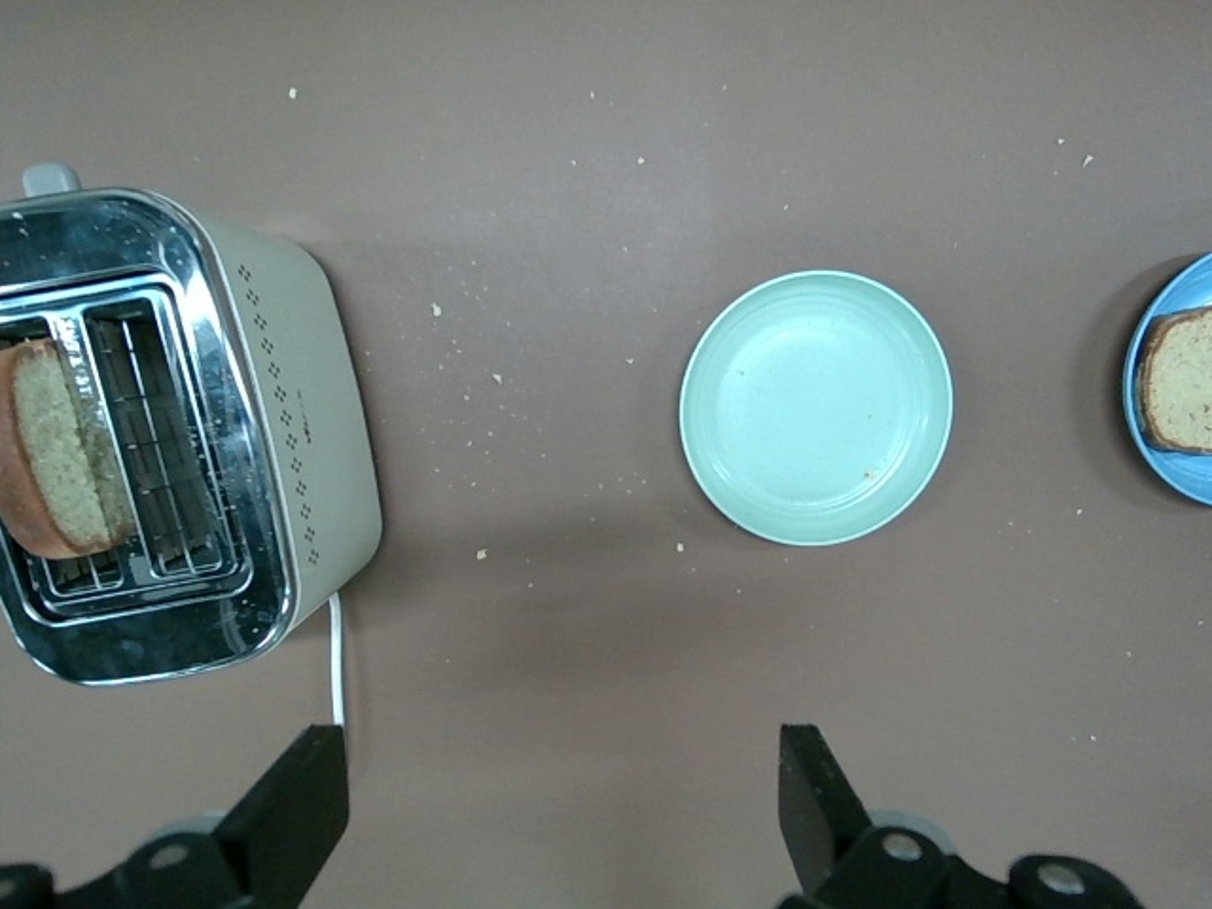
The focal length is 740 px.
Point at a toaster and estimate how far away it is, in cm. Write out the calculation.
Pixel: (196, 326)
Edge pixels: (191, 213), (191, 673)
Apparent size = 673 − 213 = 460 px
Real size ≈ 23.5 cm
Distance = focal length × real size ÷ apparent size = 740 × 23.5 ÷ 460 = 37.8 cm
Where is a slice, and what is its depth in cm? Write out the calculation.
Pixel: (65, 506)
Edge pixels: (17, 346), (78, 555)
Apparent size = √((78 − 17)² + (555 − 346)²) = 218 px
Real size ≈ 10.0 cm
Distance = focal length × real size ÷ apparent size = 740 × 10.0 ÷ 218 = 33.9 cm
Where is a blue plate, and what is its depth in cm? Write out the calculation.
Pixel: (819, 379)
Edge pixels: (816, 271), (816, 544)
Apparent size = 544 − 271 = 273 px
Real size ≈ 19.9 cm
Distance = focal length × real size ÷ apparent size = 740 × 19.9 ÷ 273 = 53.9 cm
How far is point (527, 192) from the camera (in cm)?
52.4
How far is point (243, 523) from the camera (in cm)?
37.3
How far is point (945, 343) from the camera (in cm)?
54.6
